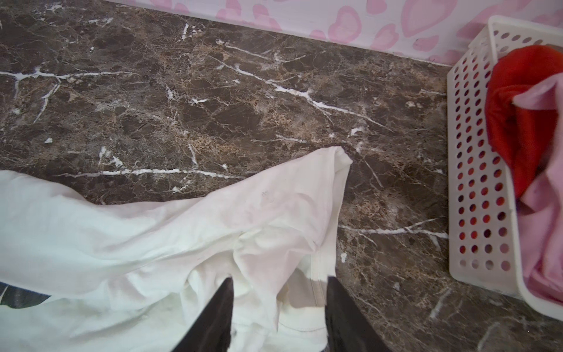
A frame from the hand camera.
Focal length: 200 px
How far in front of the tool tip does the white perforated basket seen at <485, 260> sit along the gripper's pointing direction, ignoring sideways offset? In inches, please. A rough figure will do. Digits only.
3
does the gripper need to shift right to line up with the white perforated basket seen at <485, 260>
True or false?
true
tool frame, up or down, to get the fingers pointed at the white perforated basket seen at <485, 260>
down
